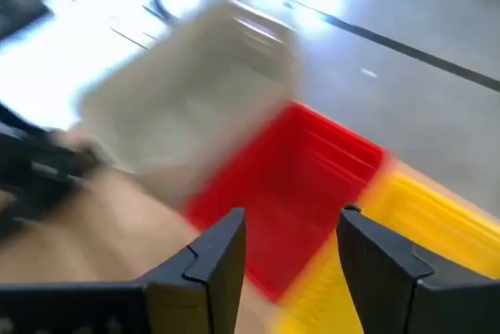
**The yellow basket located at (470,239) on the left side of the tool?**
No.

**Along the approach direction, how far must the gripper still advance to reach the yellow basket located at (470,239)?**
4.1 inches.

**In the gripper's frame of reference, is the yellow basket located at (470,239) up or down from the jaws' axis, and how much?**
Down by 3.1 inches.

